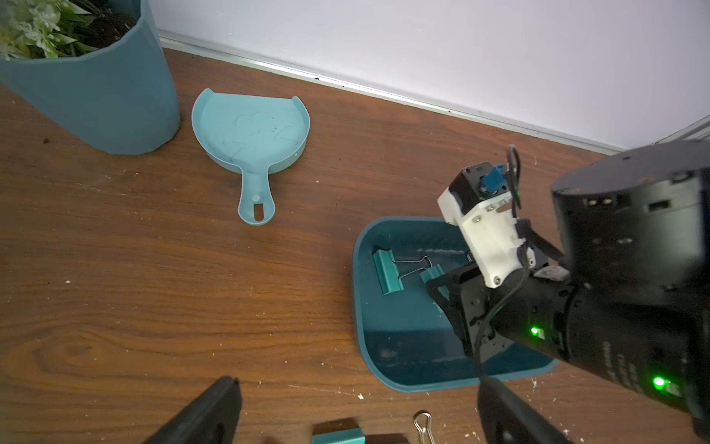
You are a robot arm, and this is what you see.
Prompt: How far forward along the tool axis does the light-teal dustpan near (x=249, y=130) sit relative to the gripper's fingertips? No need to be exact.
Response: 30 cm

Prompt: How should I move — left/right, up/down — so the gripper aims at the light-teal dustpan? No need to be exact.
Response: 14 cm left, 6 cm up

